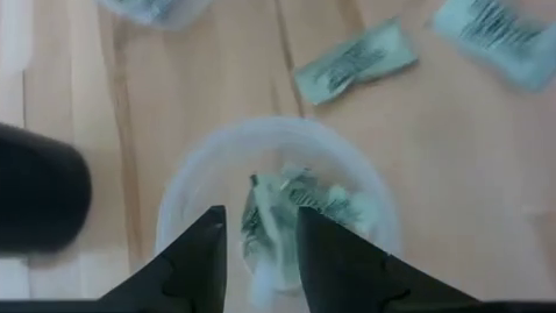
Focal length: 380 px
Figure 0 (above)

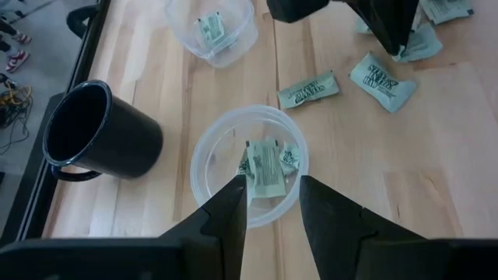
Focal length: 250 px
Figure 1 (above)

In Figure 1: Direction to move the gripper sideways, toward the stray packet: right.
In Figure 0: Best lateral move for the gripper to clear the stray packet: left.
